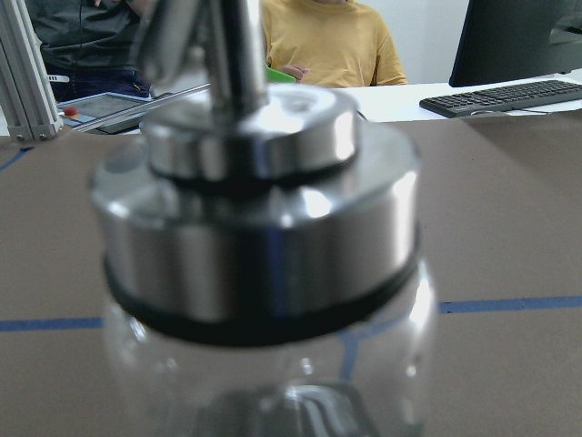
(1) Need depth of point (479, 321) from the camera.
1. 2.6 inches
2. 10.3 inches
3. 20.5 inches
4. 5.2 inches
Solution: 2
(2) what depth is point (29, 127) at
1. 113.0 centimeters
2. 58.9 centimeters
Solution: 2
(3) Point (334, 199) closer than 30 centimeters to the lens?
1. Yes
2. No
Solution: 1
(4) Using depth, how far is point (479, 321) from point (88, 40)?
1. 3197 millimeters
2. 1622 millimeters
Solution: 2
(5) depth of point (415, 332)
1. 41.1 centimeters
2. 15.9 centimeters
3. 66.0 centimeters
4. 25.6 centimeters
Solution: 4
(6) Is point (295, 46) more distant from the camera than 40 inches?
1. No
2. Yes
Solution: 2
